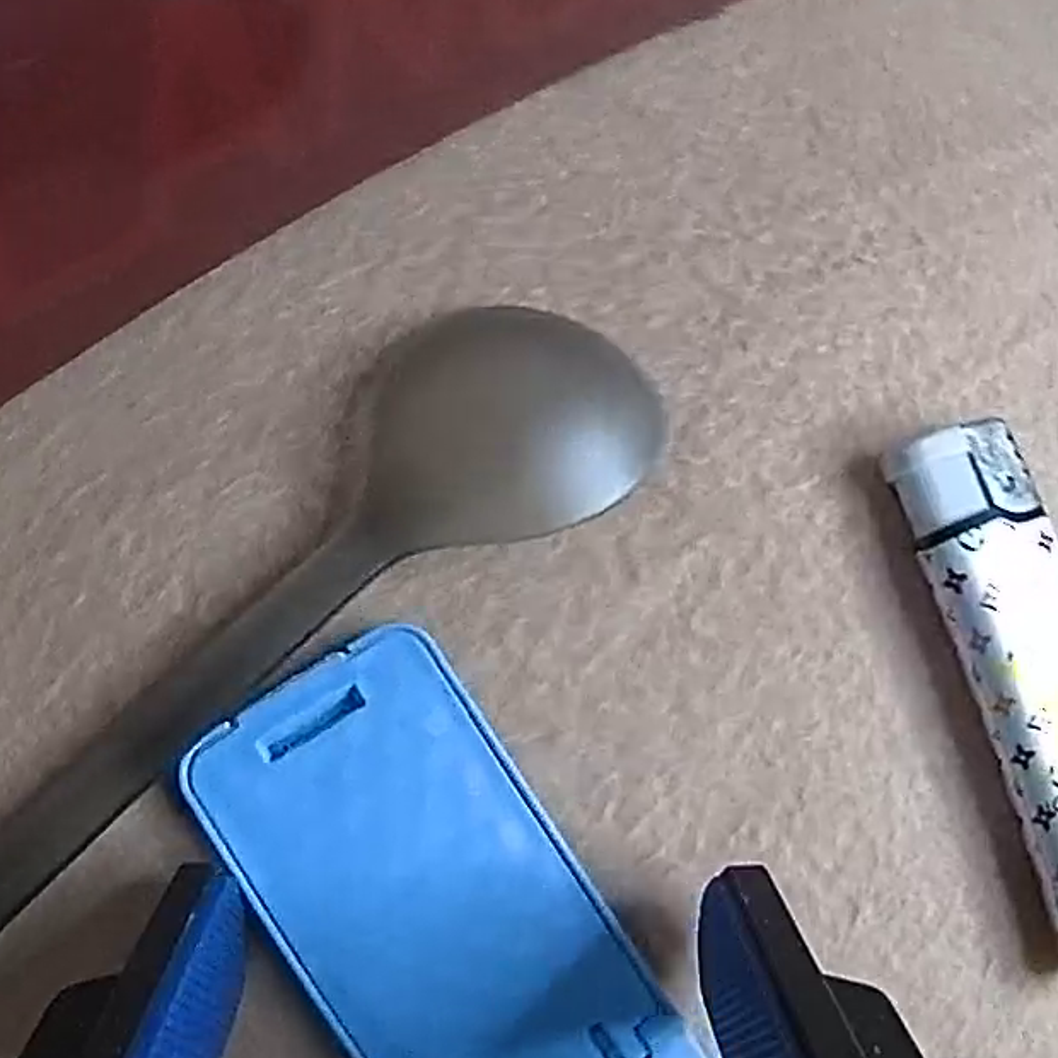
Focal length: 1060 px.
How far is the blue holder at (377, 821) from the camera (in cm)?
12.6
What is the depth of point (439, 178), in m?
0.148
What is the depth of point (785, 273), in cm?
15.1
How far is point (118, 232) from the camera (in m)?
0.117
